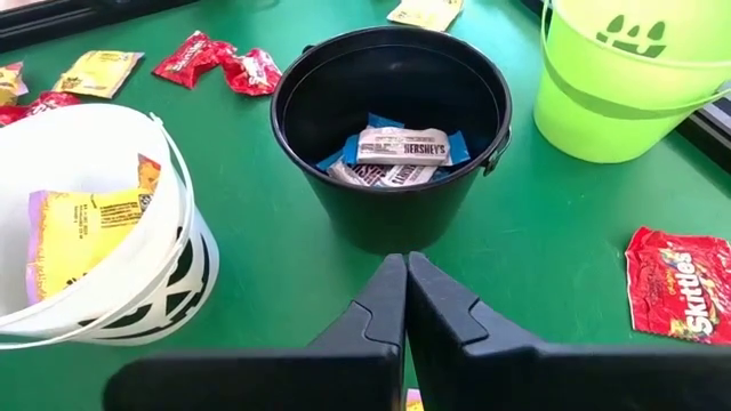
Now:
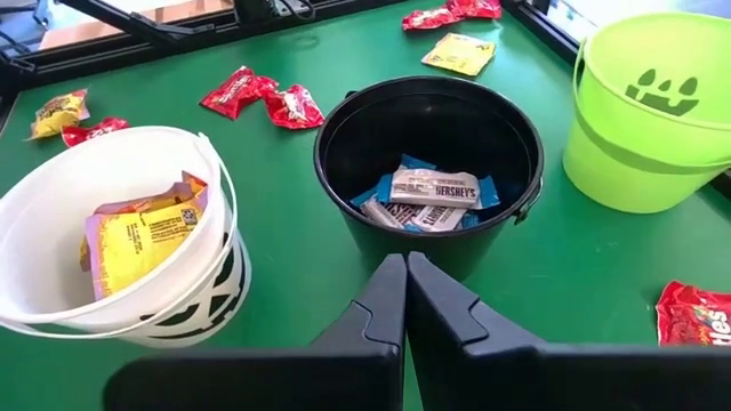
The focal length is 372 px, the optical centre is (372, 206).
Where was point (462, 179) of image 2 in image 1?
[430, 136]
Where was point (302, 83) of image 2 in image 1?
[261, 47]
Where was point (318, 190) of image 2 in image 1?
[280, 155]
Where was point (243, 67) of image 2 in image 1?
[197, 32]
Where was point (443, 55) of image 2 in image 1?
[410, 11]
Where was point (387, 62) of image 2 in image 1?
[351, 20]
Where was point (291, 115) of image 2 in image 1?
[252, 81]
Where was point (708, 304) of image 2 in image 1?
[674, 246]
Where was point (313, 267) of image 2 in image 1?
[283, 237]
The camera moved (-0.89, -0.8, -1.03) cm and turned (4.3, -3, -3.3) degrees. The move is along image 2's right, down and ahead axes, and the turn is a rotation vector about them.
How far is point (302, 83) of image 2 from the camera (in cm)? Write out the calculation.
In image 1: (261, 47)
Lens distortion: small
Without the rotation = (261, 47) rotated by (-4.3, 3, 3.3) degrees = (293, 76)
Disparity in x = 293 - 302 = -9 px, too small to triangulate
Depth by eye ≈ 48.8 cm
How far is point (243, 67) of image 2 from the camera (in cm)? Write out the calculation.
In image 1: (197, 32)
Lens distortion: small
Without the rotation = (197, 32) rotated by (-4.3, 3, 3.3) degrees = (234, 60)
Disparity in x = 234 - 243 = -9 px, too small to triangulate
Depth by eye ≈ 50.7 cm
